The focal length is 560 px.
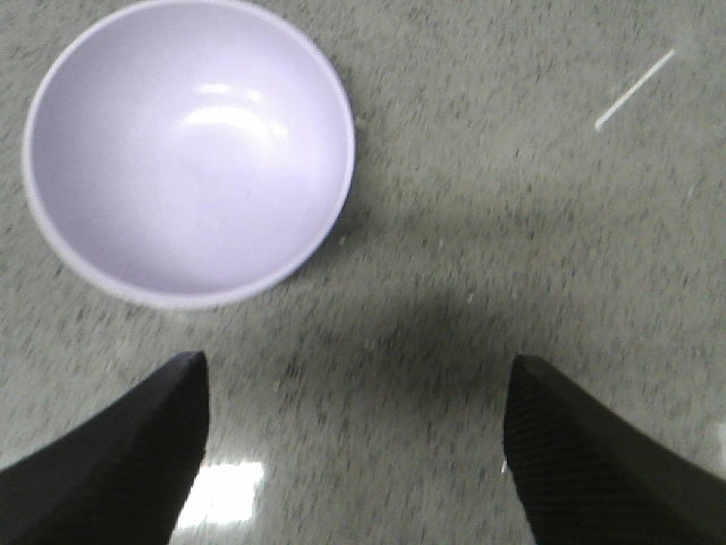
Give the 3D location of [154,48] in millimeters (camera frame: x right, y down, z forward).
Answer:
(-96, -96, 263)

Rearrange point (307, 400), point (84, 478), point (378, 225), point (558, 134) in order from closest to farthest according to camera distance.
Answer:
point (84, 478)
point (307, 400)
point (378, 225)
point (558, 134)

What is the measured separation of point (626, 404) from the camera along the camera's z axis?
290mm

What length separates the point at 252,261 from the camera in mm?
260

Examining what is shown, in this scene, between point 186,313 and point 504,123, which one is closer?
point 186,313

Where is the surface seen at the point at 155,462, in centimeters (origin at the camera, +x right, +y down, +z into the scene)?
(-3.3, 3.4, 9.2)

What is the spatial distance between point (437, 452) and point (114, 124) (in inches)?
8.72

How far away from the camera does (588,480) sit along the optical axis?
0.281 ft

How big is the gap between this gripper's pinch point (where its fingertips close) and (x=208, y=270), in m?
0.157

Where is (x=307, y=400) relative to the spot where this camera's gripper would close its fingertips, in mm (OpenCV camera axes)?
(-26, 41, 154)

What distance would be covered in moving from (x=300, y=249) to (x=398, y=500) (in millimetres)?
131

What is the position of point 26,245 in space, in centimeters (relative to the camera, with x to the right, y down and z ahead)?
(-16.4, -0.4, 27.7)

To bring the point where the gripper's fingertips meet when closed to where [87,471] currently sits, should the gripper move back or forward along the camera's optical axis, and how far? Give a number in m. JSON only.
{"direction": "back", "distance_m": 0.048}

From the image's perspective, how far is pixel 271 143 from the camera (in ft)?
0.933

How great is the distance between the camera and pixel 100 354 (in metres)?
0.270

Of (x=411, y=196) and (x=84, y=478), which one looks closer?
(x=84, y=478)

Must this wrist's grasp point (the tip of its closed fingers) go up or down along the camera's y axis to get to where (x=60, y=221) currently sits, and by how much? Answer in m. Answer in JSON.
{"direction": "up", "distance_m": 0.043}

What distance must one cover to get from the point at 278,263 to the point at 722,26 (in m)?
0.313

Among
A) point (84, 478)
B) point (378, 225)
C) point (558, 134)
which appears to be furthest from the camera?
point (558, 134)

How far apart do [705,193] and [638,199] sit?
4.0cm

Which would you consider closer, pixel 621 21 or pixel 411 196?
pixel 411 196

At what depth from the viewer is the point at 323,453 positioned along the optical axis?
270 millimetres

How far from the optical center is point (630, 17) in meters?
0.341

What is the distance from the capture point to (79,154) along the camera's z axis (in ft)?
0.834

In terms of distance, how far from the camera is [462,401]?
28.2 cm

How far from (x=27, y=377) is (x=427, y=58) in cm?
26.3

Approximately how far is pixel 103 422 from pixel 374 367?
0.665 ft
